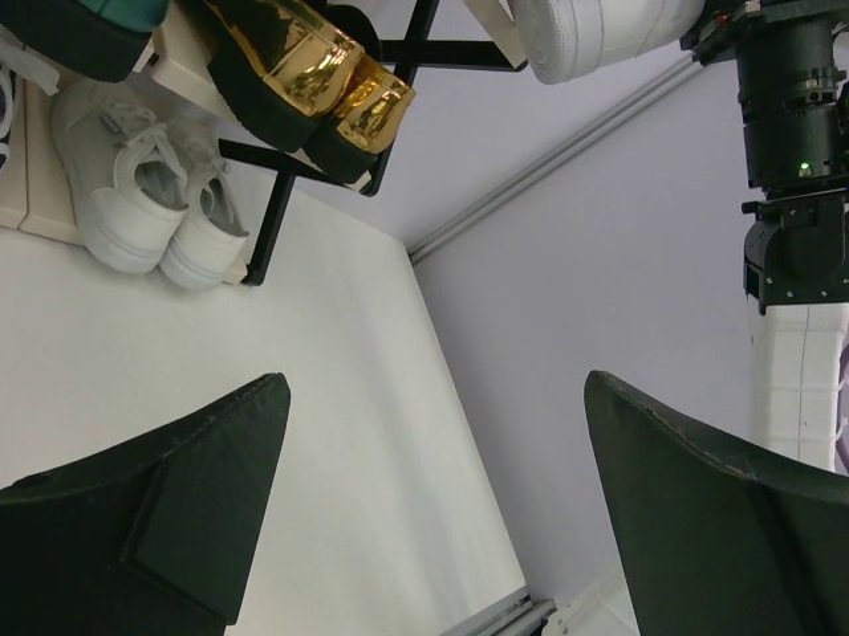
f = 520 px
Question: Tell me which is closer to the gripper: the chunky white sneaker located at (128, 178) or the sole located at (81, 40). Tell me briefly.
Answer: The sole is the closer one.

